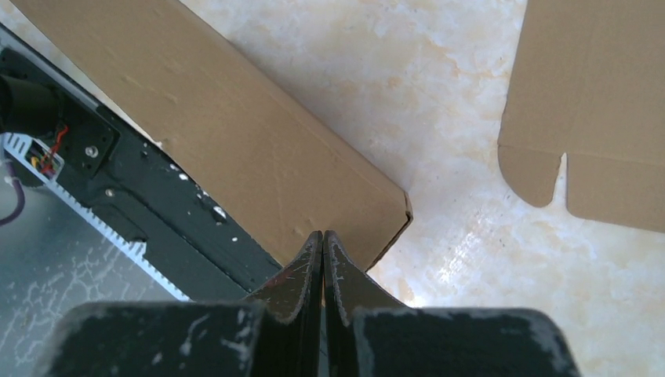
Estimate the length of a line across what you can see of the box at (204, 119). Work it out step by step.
Real size ≈ 6.3 cm
Edge pixels: (172, 158), (251, 65)
Size in pixels = √((251 - 172)² + (158 - 65)²) = 122 px
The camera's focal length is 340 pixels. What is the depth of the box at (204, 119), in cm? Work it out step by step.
Depth = focal length · real size / size in pixels = 340 · 6.3 / 122 = 17.6 cm
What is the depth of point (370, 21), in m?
0.342
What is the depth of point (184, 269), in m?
0.394
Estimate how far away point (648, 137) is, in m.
0.295
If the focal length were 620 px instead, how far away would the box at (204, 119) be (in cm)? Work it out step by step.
Depth = focal length · real size / size in pixels = 620 · 6.3 / 122 = 32.0 cm
